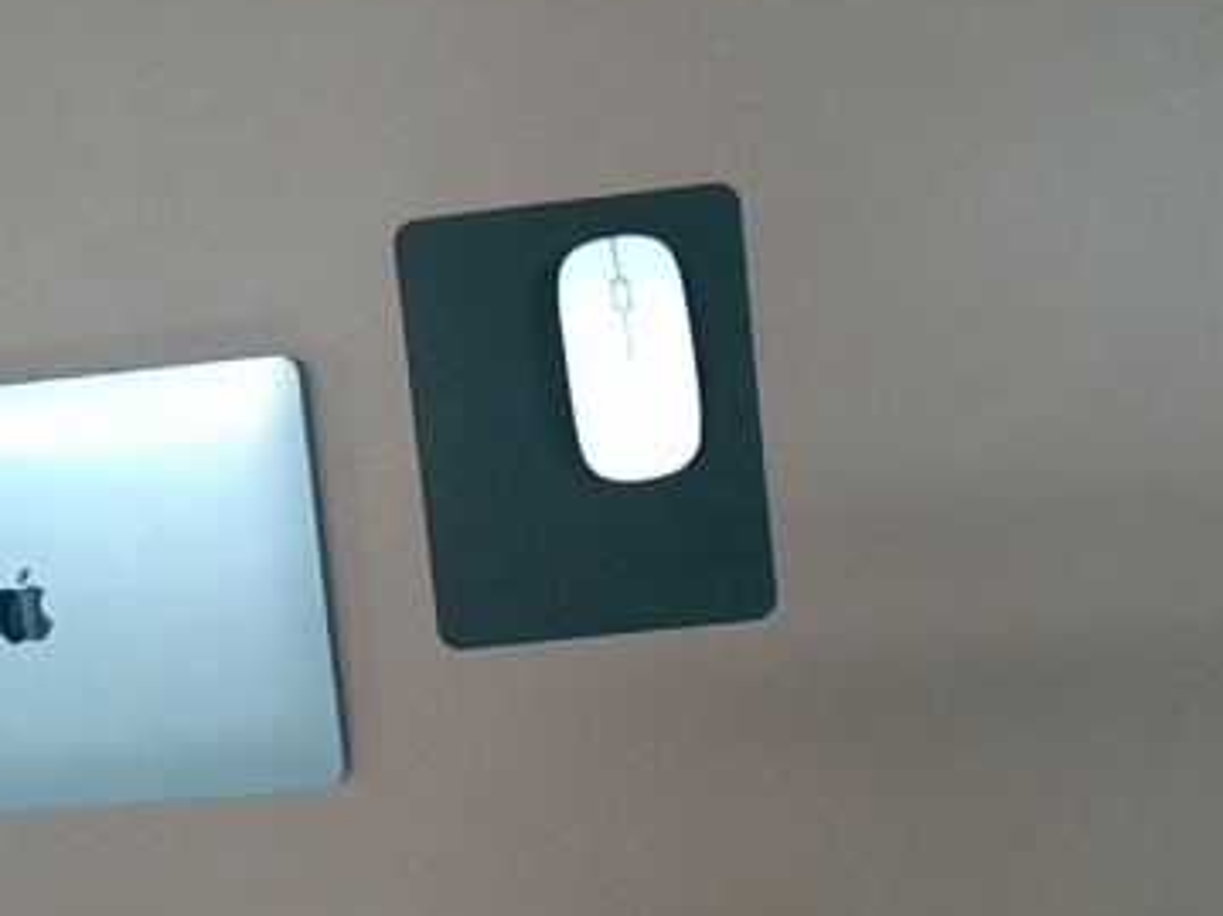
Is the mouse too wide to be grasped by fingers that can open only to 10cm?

no

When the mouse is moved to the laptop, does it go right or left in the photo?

left

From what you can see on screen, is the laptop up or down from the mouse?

down

